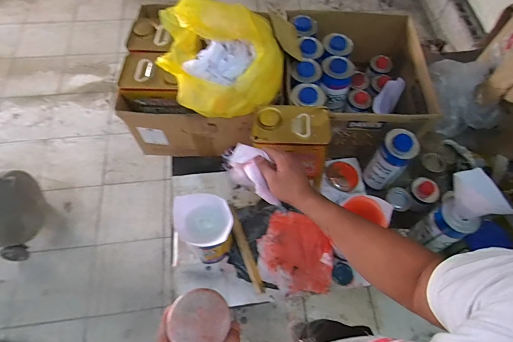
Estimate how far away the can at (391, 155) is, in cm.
85.1
